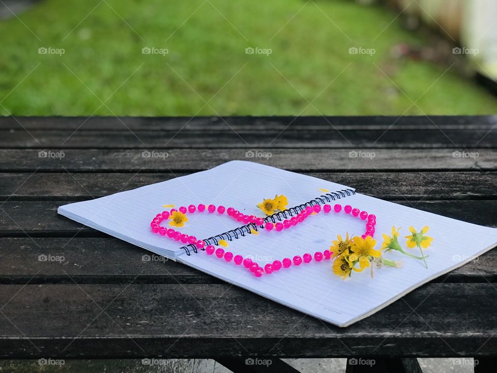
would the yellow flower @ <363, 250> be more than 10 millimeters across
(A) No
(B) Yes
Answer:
(B) Yes
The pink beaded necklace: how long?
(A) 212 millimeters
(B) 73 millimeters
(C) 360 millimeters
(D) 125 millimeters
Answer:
(A) 212 millimeters
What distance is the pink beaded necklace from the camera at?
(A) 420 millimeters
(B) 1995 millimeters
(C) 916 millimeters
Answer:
(C) 916 millimeters
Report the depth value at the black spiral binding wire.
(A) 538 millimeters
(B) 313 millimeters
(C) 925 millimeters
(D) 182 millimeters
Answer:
(C) 925 millimeters
